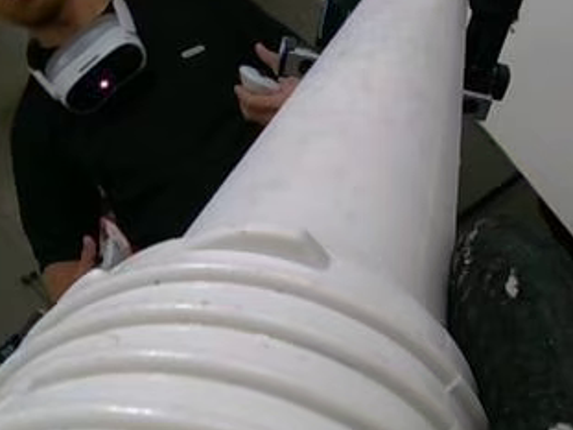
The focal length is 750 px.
**Question:** The spot at pixel (59, 76) and the spot at pixel (474, 268): which one is nearer to the camera?
**Answer:** The spot at pixel (474, 268)

**Question:** Which is nearer to the camera, would you say: the spot at pixel (159, 327) or the spot at pixel (43, 181)?
**Answer:** The spot at pixel (159, 327)

**Question:** What's nearer the camera in this picture, the spot at pixel (87, 251) or the spot at pixel (559, 286)?
**Answer:** The spot at pixel (559, 286)

**Question:** Let me check the distance from the spot at pixel (43, 181) to the spot at pixel (87, 251).
**Answer:** 116 millimeters

**Question:** How far is the spot at pixel (441, 229) from me, looking through this camera?
**Answer:** 95 millimeters

**Question:** need distance the spot at pixel (474, 268) to the spot at pixel (559, 286)
**Answer:** 10 millimeters

